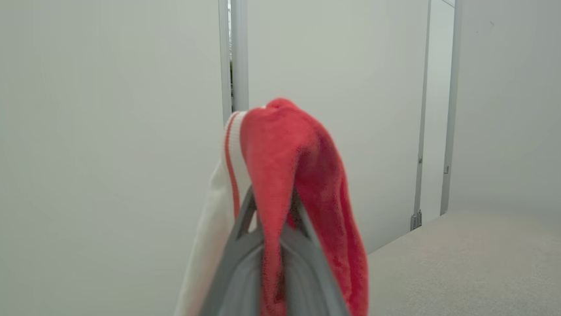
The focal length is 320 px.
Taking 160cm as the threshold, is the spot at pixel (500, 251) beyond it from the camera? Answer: No.
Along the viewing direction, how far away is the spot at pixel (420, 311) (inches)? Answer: Roughly 22.5in.
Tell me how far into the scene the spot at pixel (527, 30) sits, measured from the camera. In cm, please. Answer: Roughly 106.2cm.
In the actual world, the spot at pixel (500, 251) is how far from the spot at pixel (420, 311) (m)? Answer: Roughly 0.401m.
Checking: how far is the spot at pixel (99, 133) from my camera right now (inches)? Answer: Roughly 22.9in.
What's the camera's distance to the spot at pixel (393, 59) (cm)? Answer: Roughly 121.1cm.
